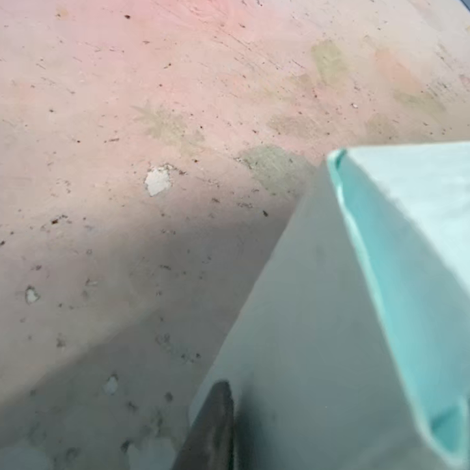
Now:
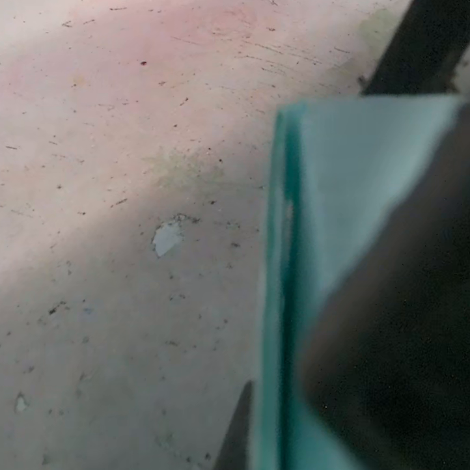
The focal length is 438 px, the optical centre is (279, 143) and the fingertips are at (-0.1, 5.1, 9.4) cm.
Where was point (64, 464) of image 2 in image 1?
[77, 348]
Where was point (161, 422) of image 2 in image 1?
[160, 326]
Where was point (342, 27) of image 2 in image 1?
[299, 44]
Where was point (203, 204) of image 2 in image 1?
[187, 160]
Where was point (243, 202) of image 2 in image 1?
[222, 168]
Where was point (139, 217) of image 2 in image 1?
[132, 157]
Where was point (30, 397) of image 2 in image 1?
[40, 291]
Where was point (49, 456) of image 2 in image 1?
[63, 340]
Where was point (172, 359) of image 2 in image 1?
[167, 280]
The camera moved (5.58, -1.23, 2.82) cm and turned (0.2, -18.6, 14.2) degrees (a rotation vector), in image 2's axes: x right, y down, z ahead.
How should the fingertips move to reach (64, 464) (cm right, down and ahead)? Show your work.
In image 1: (77, 348)
Lens distortion: small
Without the rotation = (77, 348) rotated by (-0.2, 18.6, -14.2) degrees = (281, 359)
Parallax in x = 281 - 64 = 217 px
Pixels from centre = 281 - 279 = 2 px
Depth = (focal length · move right - pixels from centre · move ahead) / parallax = (438 · 5.58 - 2 · 2.82) / 217 = (2444.04 - 5.64) / 217 = 2438.4 / 217 = 11.2 cm
Right of the camera ≈ -5.5 cm
Down from the camera ≈ 7.6 cm
From the fingertips = (right, down, depth) - fingertips = (-5.5, 7.6, 11.2) - (-0.1, 5.1, 9.4) = (-5.4, 2.5, 1.8) cm
Between the fingers? no
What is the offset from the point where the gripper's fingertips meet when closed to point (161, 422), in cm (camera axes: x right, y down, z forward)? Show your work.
In image 1: (160, 326)
Lens distortion: small
Without the rotation = (160, 326) rotated by (-0.2, 18.6, -14.2) degrees = (351, 330)
Parallax in x = 351 - 161 = 190 px
Pixels from centre = 351 - 279 = 72 px
Depth = (focal length · move right - pixels from centre · move ahead) / parallax = (438 · 5.58 - 72 · 2.82) / 190 = (2444.04 - 203.04) / 190 = 2241 / 190 = 11.8 cm
Right of the camera ≈ -3.1 cm
Down from the camera ≈ 7.0 cm
From the fingertips = (right, down, depth) - fingertips = (-3.1, 7.0, 11.8) - (-0.1, 5.1, 9.4) = (-3.0, 1.9, 2.4) cm
Between the fingers? no
